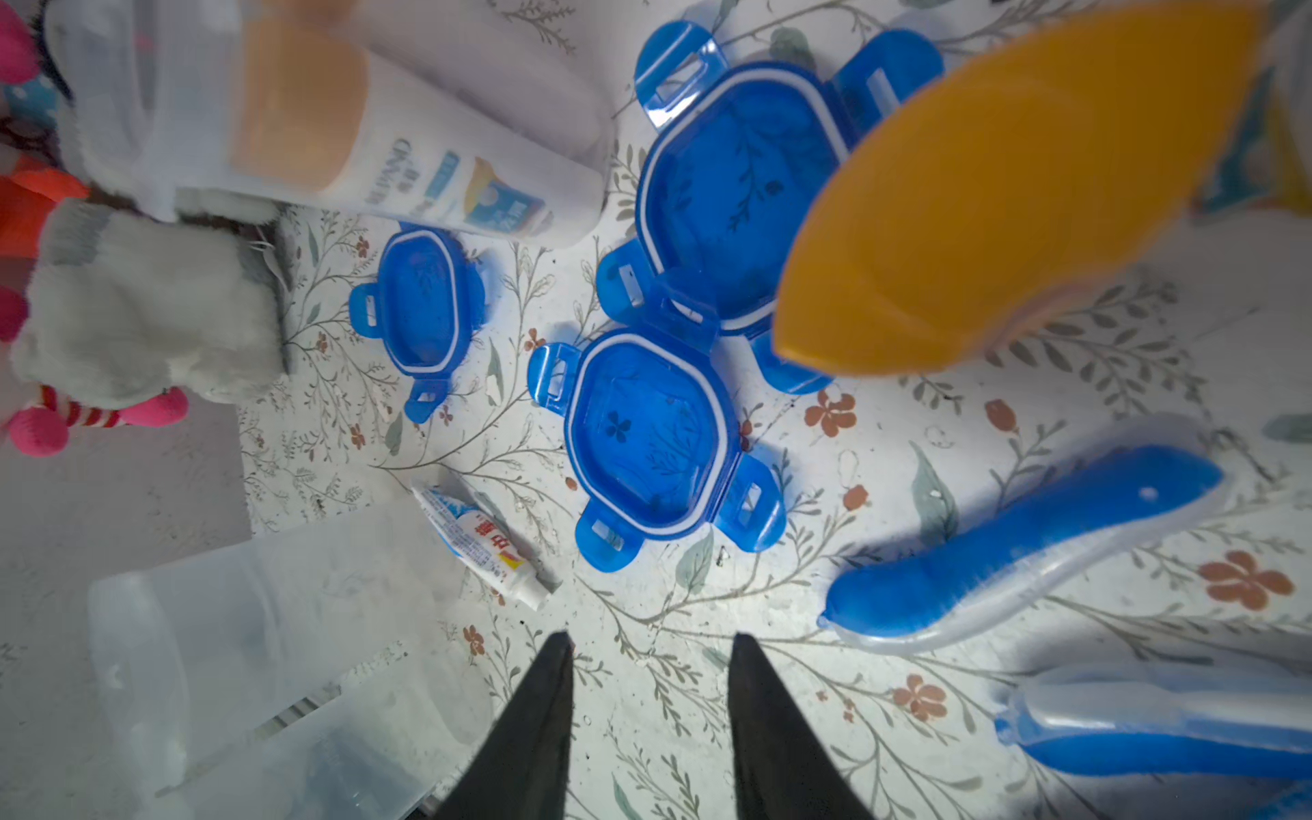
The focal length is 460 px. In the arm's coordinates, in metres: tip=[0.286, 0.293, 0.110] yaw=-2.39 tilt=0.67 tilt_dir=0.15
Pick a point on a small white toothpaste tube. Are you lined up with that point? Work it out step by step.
Small white toothpaste tube: pixel (471, 534)
Where the gripper would land if lowered vertically: (783, 530)
Offset right in the image ≈ -0.175 m
Offset up in the image ≈ -0.038 m
Image right, in the arm's axes = (cos(yaw), sin(yaw)) = (cos(-2.39), sin(-2.39)) = (-0.731, -0.683)
Image up, in the arm's axes = (-sin(yaw), cos(yaw)) = (0.683, -0.731)
Move = offset right × image right + offset up × image up = -0.175 × (-0.731, -0.683) + (-0.038) × (0.683, -0.731) = (0.102, 0.147) m
Goal = tip + move = (0.286, 0.293) + (0.102, 0.147) = (0.388, 0.440) m
Distance to move = √(0.102² + 0.147²) = 0.179 m
Lined up (within 0.02 m)? 0.179 ≥ 0.02, so no
